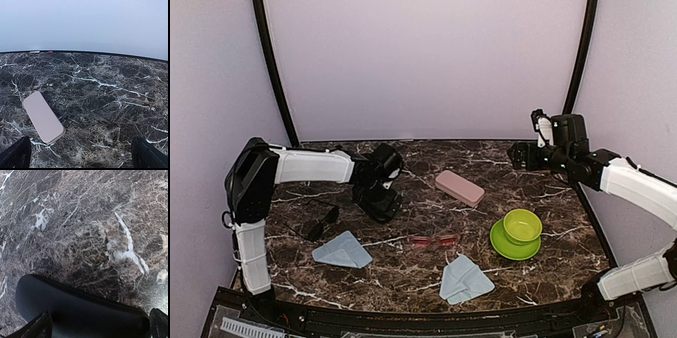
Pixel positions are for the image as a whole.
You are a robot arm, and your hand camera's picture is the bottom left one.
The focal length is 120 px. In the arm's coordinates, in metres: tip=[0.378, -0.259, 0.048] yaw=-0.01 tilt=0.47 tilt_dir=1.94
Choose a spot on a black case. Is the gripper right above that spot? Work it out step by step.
Black case: at (77, 306)
Where the gripper would land: (101, 317)
Error right in the image ≈ -0.021 m
Error up in the image ≈ 0.009 m
Image right, in the arm's axes = (cos(yaw), sin(yaw)) = (cos(-0.01), sin(-0.01)) = (1.000, -0.010)
Image up, in the arm's axes = (-sin(yaw), cos(yaw)) = (0.010, 1.000)
Move = error right * image right + error up * image up = -0.021 * (1.000, -0.010) + 0.009 * (0.010, 1.000) = (-0.021, 0.009) m
Goal = tip + move = (0.378, -0.259) + (-0.021, 0.009) = (0.357, -0.250) m
Length of the move = sqrt((-0.021)^2 + 0.009^2) = 0.023 m
Lined up (within 0.02 m)? 0.023 >= 0.02, so no
